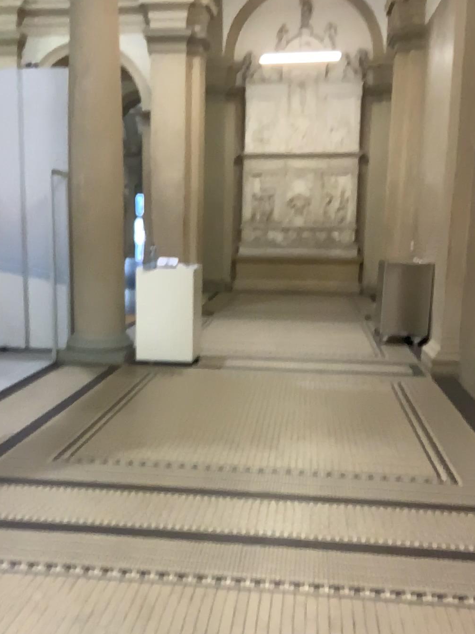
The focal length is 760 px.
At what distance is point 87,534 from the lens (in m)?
3.54

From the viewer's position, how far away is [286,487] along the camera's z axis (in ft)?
13.9

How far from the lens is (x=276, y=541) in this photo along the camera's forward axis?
3.52m

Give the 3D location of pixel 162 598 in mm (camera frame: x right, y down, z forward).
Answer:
(-294, 1102, 2937)

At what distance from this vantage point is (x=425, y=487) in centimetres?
424

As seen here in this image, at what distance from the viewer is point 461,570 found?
10.7ft

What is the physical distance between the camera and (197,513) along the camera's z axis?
12.7 ft

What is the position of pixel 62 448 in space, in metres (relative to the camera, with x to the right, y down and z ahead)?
(-1.12, 0.84, 4.81)

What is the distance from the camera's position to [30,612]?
279cm

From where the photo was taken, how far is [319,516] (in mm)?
3846

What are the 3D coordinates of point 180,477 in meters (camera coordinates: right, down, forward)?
(-0.33, 0.93, 4.38)

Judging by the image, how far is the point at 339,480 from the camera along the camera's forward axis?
4348 mm
